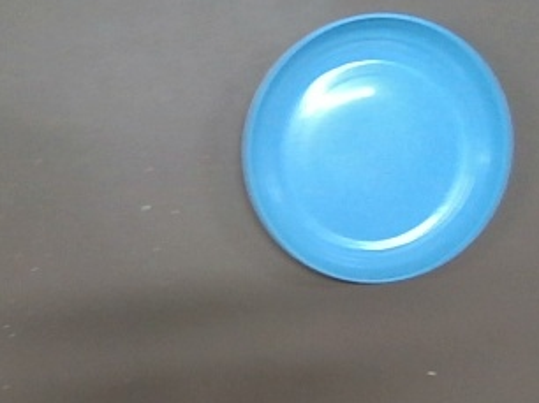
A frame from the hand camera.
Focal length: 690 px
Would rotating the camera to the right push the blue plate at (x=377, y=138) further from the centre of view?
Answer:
No
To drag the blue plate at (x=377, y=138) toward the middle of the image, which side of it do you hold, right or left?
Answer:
Left
